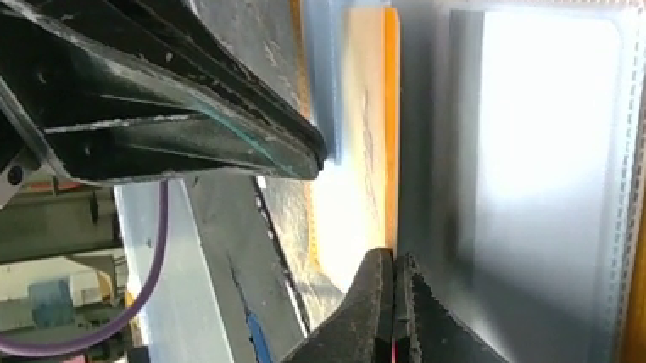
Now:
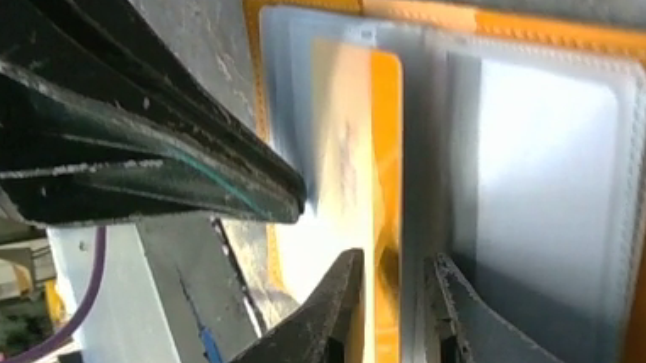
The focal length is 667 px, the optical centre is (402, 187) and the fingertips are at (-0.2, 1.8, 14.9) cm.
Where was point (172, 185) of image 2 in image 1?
[200, 142]
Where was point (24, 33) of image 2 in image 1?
out of view
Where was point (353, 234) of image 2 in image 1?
[373, 204]
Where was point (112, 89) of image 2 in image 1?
[138, 42]
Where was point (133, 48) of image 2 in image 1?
[157, 9]
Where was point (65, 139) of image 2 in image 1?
[103, 98]
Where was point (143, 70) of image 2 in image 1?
[167, 29]
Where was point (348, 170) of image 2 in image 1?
[367, 137]
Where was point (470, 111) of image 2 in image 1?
[474, 73]
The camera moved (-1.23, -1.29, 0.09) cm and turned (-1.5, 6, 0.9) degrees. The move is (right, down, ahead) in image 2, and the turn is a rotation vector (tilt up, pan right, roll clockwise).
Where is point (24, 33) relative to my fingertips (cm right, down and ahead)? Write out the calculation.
In image 1: out of view, so can't triangulate
Depth by eye ≈ 14.7 cm
Right of the camera = (x - centre x) · depth / focal length = (24 - 402) · 14.7 / 667 = -8.3 cm
Down from the camera = (y - centre y) · depth / focal length = (33 - 187) · 14.7 / 667 = -3.4 cm
From the fingertips = (right, down, depth) - fingertips = (-8.3, -3.4, 14.7) - (-0.2, 1.8, 14.9) = (-8.1, -5.2, -0.2) cm
Is that point where the fingertips would close? no
